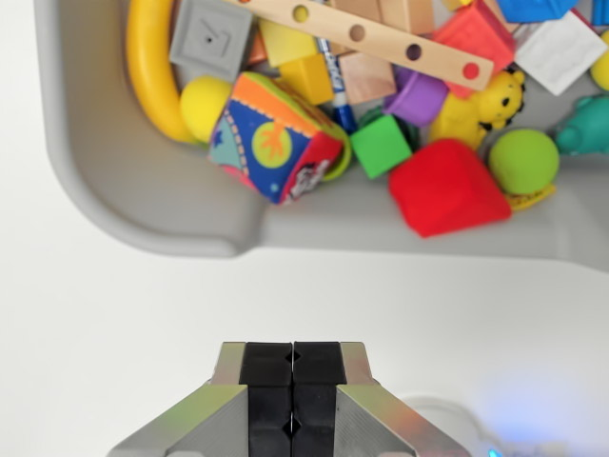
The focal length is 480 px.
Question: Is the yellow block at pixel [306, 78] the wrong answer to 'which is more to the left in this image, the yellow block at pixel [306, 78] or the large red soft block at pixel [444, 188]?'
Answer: No.

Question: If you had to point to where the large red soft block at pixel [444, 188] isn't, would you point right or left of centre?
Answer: Left.

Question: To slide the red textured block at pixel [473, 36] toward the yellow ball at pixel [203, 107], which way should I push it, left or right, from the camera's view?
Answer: Left.

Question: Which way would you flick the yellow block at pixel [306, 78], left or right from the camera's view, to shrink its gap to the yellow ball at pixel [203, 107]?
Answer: Left.

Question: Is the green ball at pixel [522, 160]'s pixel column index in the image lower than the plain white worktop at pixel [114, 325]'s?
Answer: No.

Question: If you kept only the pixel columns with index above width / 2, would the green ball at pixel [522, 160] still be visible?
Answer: Yes.

